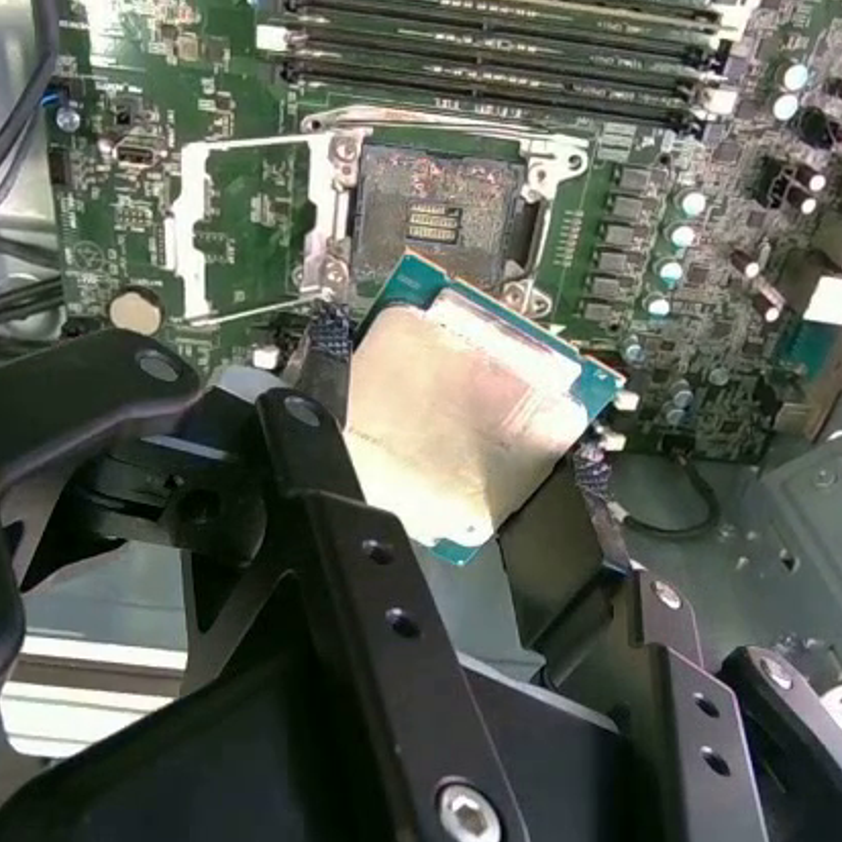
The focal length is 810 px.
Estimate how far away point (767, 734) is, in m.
0.104
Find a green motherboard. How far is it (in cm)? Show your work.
Pixel: (255, 147)
Endpoints: (60, 227), (814, 227)
Size in the image = 814 - 60 = 754 px
True size ≈ 28.4 cm
Depth = focal length * true size / size in the image = 810 * 28.4 / 754 = 30.5 cm
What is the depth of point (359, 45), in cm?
26.7
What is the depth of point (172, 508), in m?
0.106
